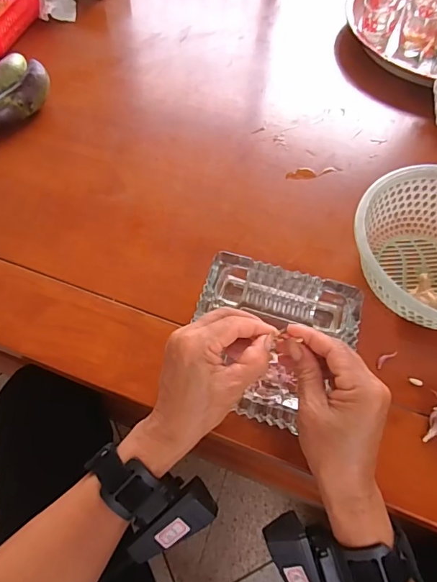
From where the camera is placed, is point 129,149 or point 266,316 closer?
point 266,316

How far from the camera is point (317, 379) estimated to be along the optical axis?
33.5 centimetres

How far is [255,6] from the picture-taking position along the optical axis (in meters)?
0.779

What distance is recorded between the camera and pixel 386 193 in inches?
18.16

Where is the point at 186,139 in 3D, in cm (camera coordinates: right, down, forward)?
(-4.2, -19.8, 55.8)

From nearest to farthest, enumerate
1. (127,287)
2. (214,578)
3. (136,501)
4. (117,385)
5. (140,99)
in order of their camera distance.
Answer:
(136,501), (117,385), (127,287), (140,99), (214,578)

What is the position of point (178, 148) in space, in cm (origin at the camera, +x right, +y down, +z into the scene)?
(-5.2, -18.4, 55.1)

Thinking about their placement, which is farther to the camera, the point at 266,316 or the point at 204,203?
the point at 204,203

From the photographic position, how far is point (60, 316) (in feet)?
1.416

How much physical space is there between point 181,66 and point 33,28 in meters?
0.261

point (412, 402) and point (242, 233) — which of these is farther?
point (242, 233)

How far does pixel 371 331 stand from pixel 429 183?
6.71 inches

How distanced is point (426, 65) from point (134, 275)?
1.885ft

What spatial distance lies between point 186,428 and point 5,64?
54.8 centimetres

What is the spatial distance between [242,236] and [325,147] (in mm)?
178

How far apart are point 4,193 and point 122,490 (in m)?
0.380

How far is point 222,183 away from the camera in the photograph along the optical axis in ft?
1.737

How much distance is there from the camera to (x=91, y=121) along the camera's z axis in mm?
572

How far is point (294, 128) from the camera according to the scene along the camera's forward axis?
57.8 centimetres

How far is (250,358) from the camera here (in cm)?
33.2

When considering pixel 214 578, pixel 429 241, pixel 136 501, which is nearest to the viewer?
pixel 136 501

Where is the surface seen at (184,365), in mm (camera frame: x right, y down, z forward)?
(-25, 53, 315)

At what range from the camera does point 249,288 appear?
0.452 m
